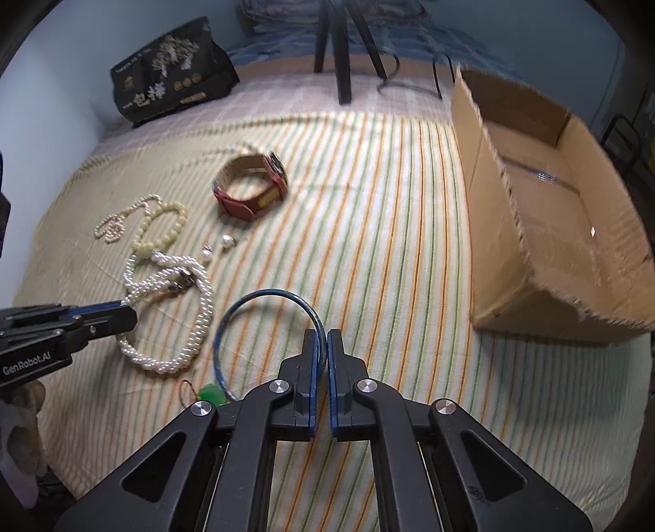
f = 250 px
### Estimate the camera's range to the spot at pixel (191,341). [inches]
about 5.6 in

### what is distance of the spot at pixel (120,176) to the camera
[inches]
about 9.7 in

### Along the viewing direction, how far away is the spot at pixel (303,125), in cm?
about 22.1 cm

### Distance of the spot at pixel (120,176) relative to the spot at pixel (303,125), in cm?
about 26.1 cm

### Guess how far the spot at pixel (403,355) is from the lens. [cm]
about 12.6 cm

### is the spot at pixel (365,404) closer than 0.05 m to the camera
no

